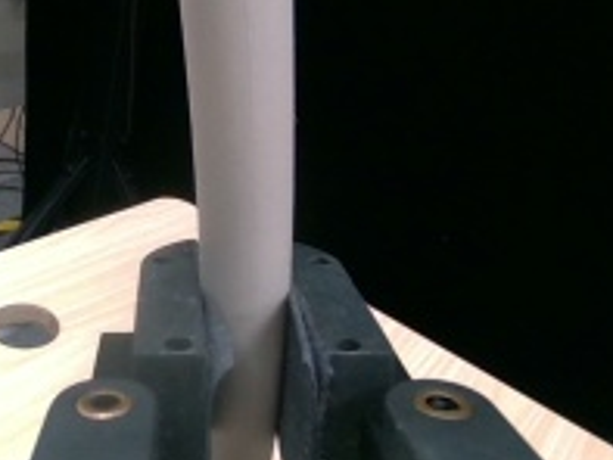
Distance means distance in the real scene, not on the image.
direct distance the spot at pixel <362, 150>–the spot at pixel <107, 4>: 57 centimetres
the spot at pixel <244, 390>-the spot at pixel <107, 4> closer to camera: the spot at pixel <244, 390>
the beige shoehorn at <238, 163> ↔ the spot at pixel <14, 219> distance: 185 centimetres
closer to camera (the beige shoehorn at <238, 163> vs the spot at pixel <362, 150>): the beige shoehorn at <238, 163>
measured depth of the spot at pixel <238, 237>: 8 centimetres
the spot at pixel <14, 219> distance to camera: 175 centimetres
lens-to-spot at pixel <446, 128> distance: 118 centimetres
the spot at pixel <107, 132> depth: 141 centimetres
